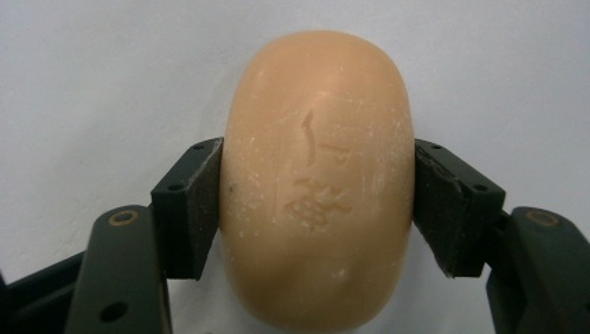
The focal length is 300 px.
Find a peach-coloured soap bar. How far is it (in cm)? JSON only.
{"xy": [316, 196], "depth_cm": 7.3}
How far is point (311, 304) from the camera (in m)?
0.07
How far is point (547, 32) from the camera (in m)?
0.12
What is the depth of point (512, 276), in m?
0.06
